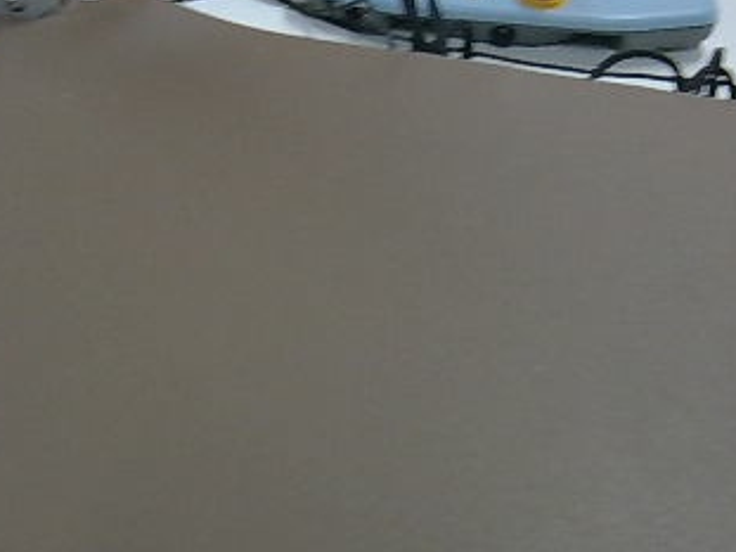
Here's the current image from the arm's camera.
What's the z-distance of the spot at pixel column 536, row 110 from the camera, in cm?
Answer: The spot at pixel column 536, row 110 has a depth from the camera of 52.7 centimetres.
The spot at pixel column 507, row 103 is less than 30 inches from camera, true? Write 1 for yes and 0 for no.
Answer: 1
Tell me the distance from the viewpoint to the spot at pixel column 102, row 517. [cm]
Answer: The spot at pixel column 102, row 517 is at a depth of 33.7 centimetres.
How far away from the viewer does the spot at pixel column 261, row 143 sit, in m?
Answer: From the viewpoint of this photo, the spot at pixel column 261, row 143 is 0.497 metres away.
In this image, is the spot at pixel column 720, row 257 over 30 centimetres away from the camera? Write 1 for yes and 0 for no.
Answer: 1
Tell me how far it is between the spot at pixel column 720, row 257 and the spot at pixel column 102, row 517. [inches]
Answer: The actual distance between the spot at pixel column 720, row 257 and the spot at pixel column 102, row 517 is close to 10.5 inches.
